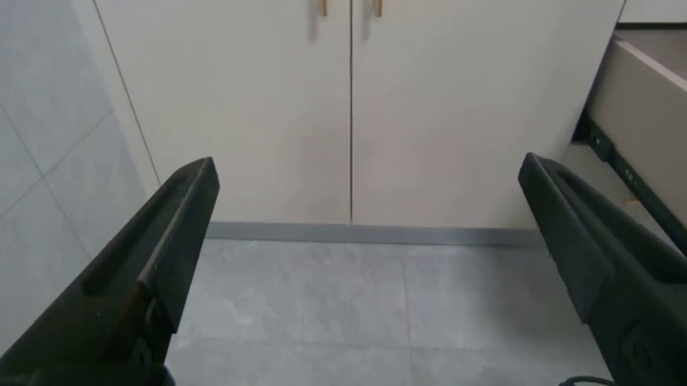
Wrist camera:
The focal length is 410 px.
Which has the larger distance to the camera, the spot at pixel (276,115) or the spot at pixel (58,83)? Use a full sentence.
Of the spot at pixel (276,115) and the spot at pixel (58,83), the one with the larger depth is the spot at pixel (276,115).

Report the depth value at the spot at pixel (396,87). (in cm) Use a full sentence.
The distance between the camera and the spot at pixel (396,87) comes out to 72.3 cm.

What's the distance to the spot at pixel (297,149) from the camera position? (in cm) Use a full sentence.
As far as I can tell, the spot at pixel (297,149) is 82.4 cm from the camera.

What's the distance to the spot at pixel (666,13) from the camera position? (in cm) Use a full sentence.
Seen from the camera, the spot at pixel (666,13) lies at a depth of 62.3 cm.

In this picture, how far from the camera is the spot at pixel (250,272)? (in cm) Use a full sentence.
The estimated depth of the spot at pixel (250,272) from the camera is 101.3 cm.

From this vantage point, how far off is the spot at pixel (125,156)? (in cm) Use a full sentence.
In camera coordinates, the spot at pixel (125,156) has a depth of 82.3 cm.

